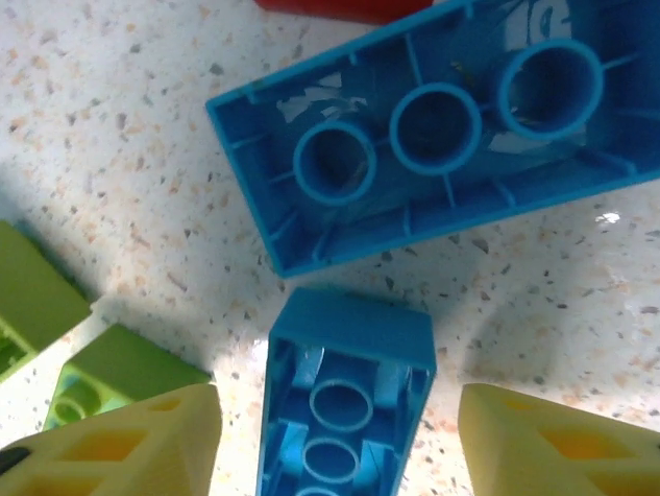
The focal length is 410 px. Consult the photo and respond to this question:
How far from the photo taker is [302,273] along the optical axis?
7.0 centimetres

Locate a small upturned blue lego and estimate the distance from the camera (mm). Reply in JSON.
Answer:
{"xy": [347, 405], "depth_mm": 88}

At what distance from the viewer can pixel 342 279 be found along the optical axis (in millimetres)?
96

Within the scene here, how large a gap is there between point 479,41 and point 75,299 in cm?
11.1

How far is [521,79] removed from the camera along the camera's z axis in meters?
0.071

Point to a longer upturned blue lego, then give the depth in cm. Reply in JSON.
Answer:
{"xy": [436, 123], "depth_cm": 7.8}

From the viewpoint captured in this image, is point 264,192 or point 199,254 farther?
point 199,254

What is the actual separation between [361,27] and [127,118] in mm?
54

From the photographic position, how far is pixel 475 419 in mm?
83

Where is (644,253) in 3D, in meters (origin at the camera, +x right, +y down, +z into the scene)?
(0.064, 0.001, 0.081)

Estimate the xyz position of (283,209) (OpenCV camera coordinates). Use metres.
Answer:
(-0.009, -0.007, 0.079)

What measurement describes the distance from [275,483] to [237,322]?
4.2 cm

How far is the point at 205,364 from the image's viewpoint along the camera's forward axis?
113mm

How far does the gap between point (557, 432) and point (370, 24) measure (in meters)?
0.080

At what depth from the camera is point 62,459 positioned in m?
0.061

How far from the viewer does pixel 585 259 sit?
8.4 centimetres

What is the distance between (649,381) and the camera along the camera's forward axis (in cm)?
9.1

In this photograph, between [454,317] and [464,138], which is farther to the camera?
[454,317]
